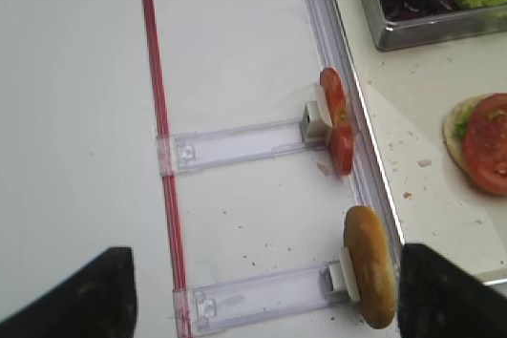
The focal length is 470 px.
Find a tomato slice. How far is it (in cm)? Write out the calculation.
Pixel: (502, 144)
Endpoints: (500, 194), (504, 94)
Apparent size = √((504 - 500)² + (194 - 94)²) = 100 px
True size ≈ 9.0 cm
Depth = focal length × true size / apparent size = 470 × 9.0 / 100 = 42.3 cm
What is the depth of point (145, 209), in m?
0.41
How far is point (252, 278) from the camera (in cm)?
38.9
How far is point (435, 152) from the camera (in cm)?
42.3
